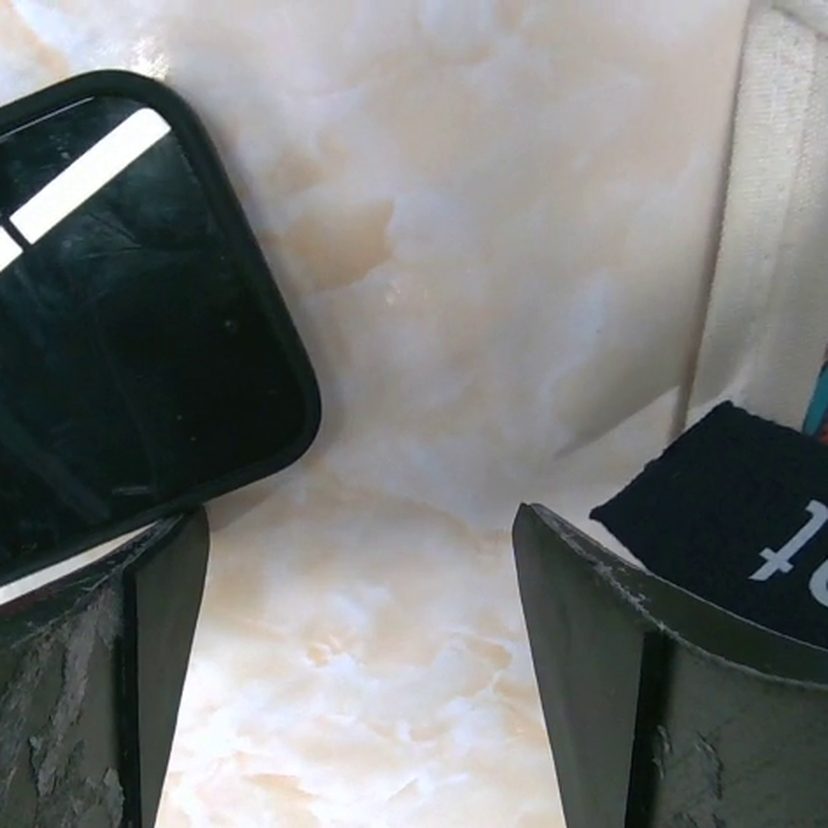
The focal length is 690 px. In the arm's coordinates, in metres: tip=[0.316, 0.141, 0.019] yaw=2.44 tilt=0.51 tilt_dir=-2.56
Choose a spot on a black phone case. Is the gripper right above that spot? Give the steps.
Black phone case: at (104, 83)
Where the gripper would land: (357, 505)
Error right in the image ≈ -0.043 m
Error up in the image ≈ 0.084 m
Image right, in the arm's axes = (cos(yaw), sin(yaw)) = (cos(2.44), sin(2.44)) = (-0.764, 0.645)
Image up, in the arm's axes = (-sin(yaw), cos(yaw)) = (-0.645, -0.764)
Move = error right × image right + error up × image up = -0.043 × (-0.764, 0.645) + 0.084 × (-0.645, -0.764) = (-0.021, -0.092) m
Target = tip + move = (0.316, 0.141) + (-0.021, -0.092) = (0.295, 0.049) m
Distance to move = √((-0.021)² + (-0.092)²) = 0.094 m
Lined up (within 0.02 m)? 0.094 ≥ 0.02, so no
